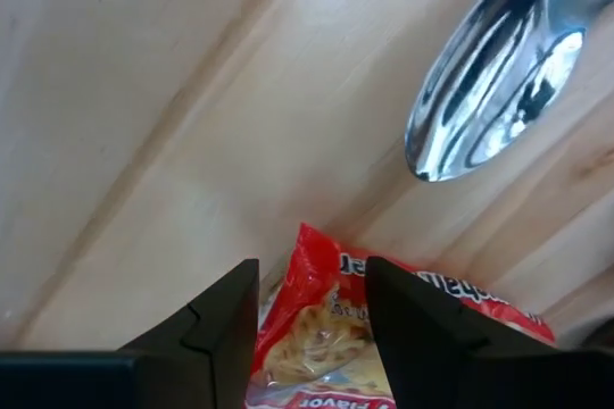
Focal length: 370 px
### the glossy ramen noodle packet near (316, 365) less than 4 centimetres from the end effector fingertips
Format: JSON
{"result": true}

